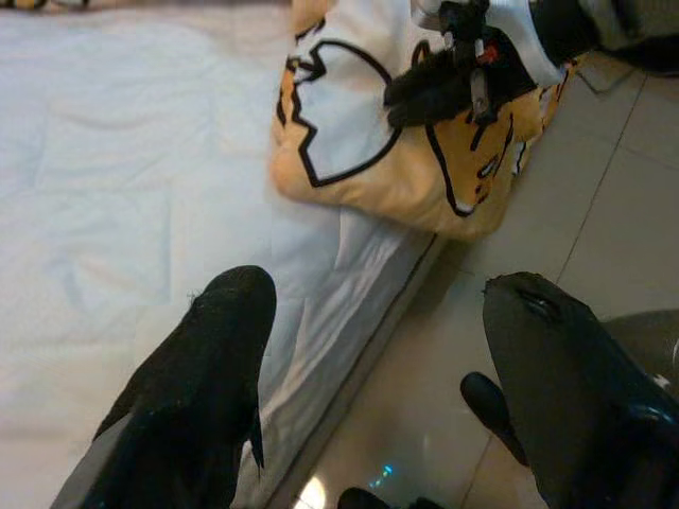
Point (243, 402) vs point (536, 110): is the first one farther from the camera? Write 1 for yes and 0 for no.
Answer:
0
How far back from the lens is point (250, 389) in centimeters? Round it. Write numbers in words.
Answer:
eight centimetres
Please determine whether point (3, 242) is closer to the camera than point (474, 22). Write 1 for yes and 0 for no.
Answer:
0
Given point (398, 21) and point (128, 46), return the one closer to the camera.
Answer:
point (398, 21)
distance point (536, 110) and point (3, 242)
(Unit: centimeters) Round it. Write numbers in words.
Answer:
forty-two centimetres
